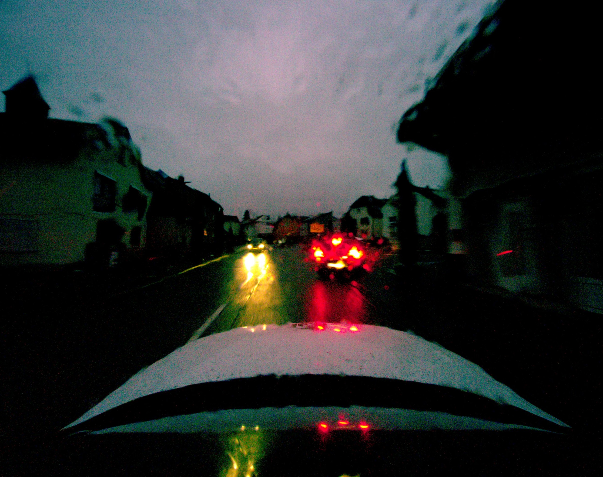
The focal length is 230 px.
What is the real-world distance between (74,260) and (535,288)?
56.4ft

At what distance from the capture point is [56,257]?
10.8 metres

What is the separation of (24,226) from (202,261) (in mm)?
7941

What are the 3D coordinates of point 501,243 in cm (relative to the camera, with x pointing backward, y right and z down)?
(-533, 463, 14)

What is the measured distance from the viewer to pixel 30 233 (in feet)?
34.4

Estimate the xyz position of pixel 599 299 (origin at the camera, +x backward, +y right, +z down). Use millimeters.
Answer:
(-3421, 4449, 933)

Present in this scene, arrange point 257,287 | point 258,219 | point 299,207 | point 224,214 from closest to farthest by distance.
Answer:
1. point 257,287
2. point 224,214
3. point 299,207
4. point 258,219

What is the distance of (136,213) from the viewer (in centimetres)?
1694

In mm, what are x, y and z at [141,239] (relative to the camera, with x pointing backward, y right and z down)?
(-17469, -12726, 201)

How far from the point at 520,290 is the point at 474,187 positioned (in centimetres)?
267

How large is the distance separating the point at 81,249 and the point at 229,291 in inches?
405

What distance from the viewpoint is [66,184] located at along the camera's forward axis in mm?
10950

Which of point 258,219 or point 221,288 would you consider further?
point 258,219

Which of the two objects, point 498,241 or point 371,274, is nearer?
point 498,241

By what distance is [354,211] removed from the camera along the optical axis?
51255mm

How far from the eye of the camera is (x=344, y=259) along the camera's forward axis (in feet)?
27.4

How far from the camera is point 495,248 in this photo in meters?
5.46

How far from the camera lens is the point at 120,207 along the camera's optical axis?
1473 cm

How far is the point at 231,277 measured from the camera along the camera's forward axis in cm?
893

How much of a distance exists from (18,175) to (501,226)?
1872 cm

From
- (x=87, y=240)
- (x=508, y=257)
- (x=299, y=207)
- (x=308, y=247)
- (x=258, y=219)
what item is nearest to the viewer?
(x=508, y=257)

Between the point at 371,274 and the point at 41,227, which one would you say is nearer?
the point at 371,274

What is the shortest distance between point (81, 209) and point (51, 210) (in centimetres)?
102
